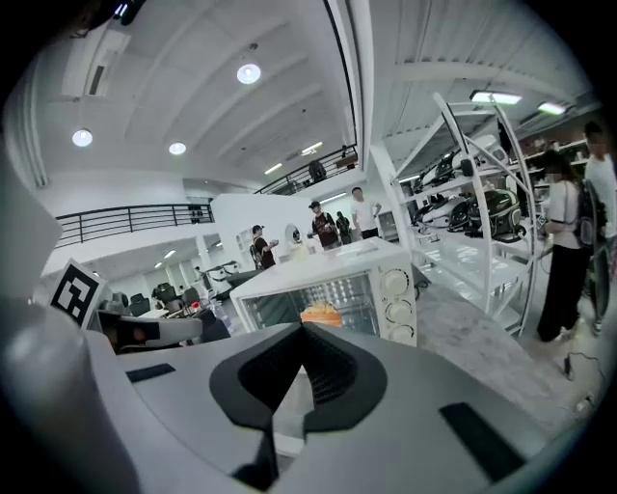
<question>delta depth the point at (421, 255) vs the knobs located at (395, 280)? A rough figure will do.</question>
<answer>6 ft</answer>
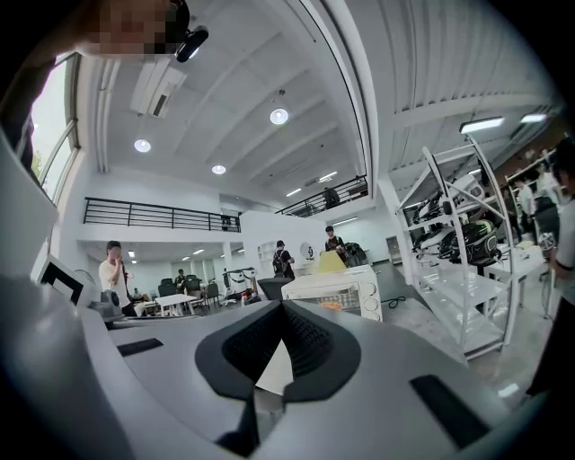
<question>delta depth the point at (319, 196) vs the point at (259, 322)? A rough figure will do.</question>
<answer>20 ft</answer>
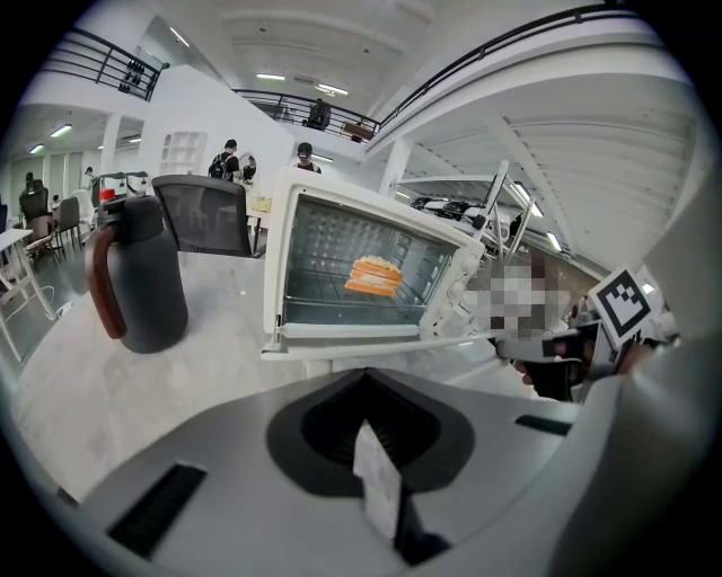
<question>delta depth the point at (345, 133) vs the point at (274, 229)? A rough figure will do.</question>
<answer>12 ft</answer>
